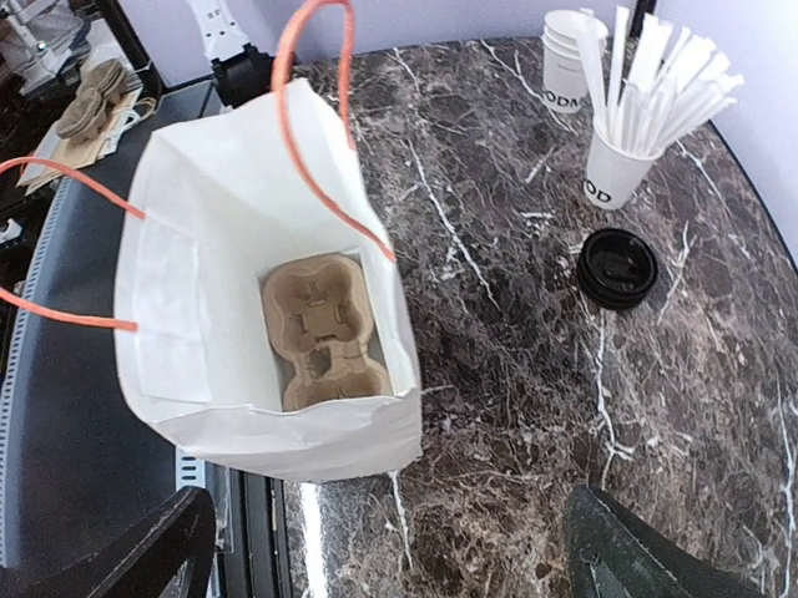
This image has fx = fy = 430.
Left of the end effector or right of it, where's the black lid? Right.
From the fingertips, how far forward (along the gripper axis) is the black lid, in cm? A rough figure will do. 33 cm.
